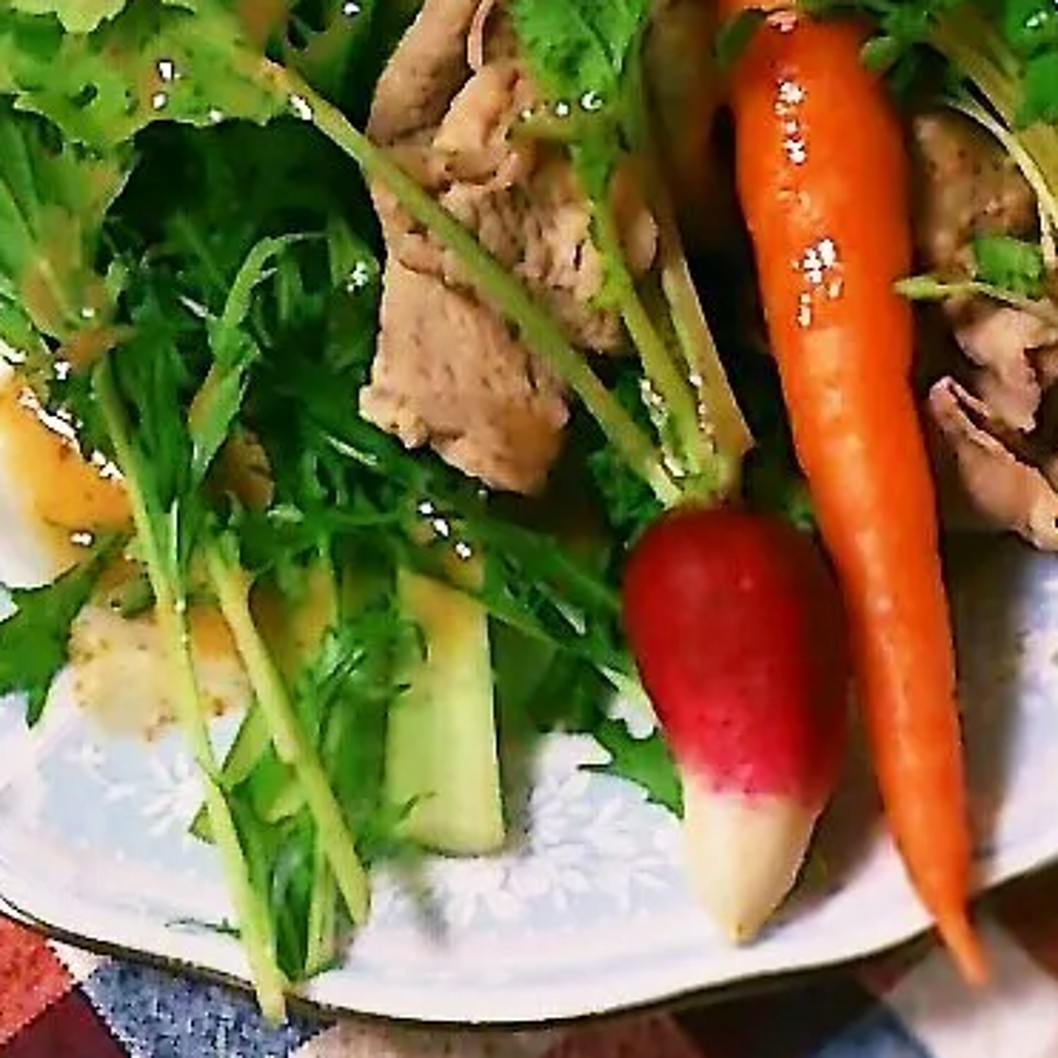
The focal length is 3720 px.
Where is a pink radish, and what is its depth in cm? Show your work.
Location: (740, 694)
Edges: (722, 506), (762, 922)
Apparent size = sqrt((762 - 722)**2 + (922 - 506)**2) = 418 px
Real size ~ 5.0 cm
Depth = focal length * real size / apparent size = 3720 * 5.0 / 418 = 44.5 cm
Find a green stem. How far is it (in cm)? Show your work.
Location: (195, 714)
Edges: (104, 372), (280, 1022)
Apparent size = sqrt((280 - 104)**2 + (1022 - 372)**2) = 673 px
Real size ~ 8.1 cm
Depth = focal length * real size / apparent size = 3720 * 8.1 / 673 = 44.8 cm
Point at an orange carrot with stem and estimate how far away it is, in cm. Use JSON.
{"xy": [856, 397], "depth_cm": 46.5}
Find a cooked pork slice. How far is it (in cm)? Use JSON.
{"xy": [517, 226], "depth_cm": 46.3}
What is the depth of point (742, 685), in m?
0.442
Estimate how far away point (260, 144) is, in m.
0.482
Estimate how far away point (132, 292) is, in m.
0.479
